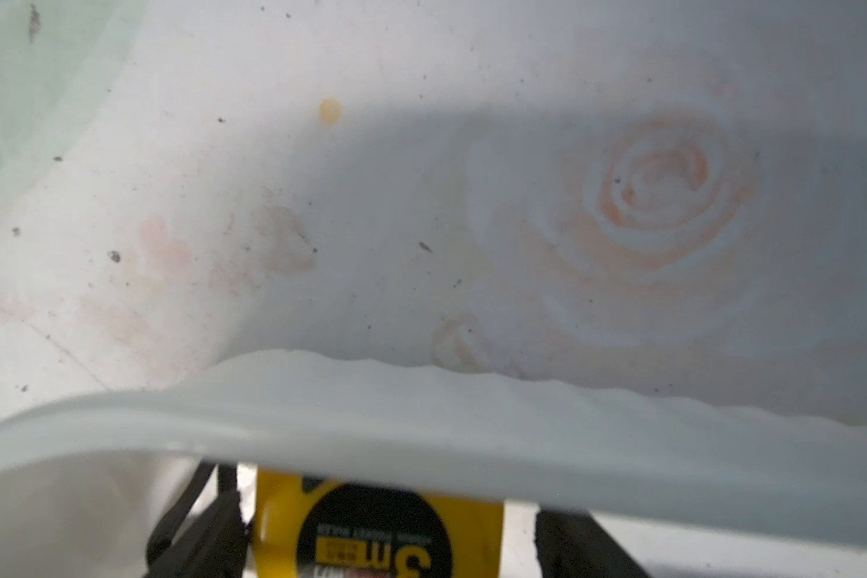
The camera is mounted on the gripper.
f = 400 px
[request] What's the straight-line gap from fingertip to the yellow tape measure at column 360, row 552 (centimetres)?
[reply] 1.1 cm
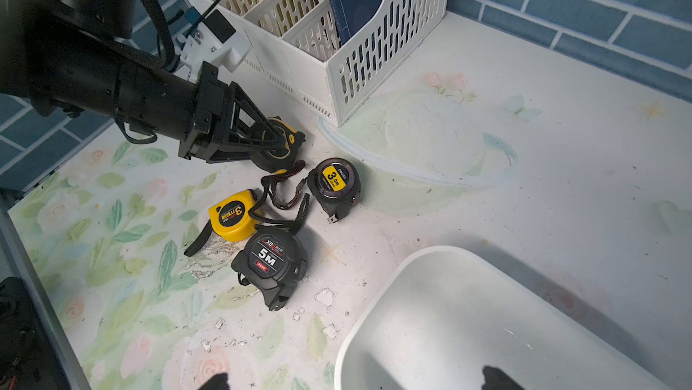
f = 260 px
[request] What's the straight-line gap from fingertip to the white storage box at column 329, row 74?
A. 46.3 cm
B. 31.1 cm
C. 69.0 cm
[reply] B.
